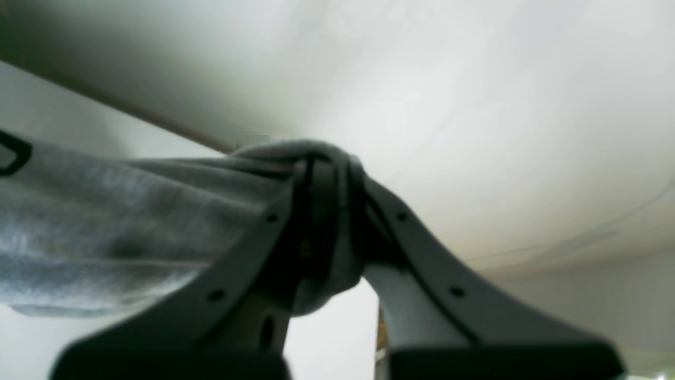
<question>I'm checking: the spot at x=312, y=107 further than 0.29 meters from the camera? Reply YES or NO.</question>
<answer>YES</answer>
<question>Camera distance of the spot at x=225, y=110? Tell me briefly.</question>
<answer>The camera sees the spot at x=225, y=110 at a depth of 52.1 centimeters.</answer>
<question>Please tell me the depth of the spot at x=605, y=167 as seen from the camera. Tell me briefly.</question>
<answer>From the lens, the spot at x=605, y=167 is about 57.6 centimeters away.</answer>
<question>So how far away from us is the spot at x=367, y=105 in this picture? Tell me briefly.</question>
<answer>From the lens, the spot at x=367, y=105 is about 48.8 centimeters away.</answer>
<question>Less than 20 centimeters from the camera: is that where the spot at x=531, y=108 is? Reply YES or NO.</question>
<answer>NO</answer>
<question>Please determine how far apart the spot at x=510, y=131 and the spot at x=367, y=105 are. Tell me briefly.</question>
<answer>The real-world distance between the spot at x=510, y=131 and the spot at x=367, y=105 is approximately 26.2 centimeters.</answer>
